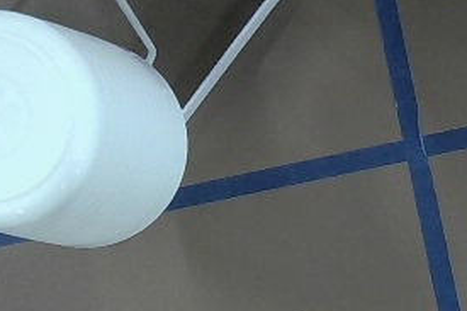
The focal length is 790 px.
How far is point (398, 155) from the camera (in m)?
0.359
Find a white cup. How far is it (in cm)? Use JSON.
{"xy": [31, 128], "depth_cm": 20.2}
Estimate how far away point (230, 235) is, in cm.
36.2
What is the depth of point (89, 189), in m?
0.214
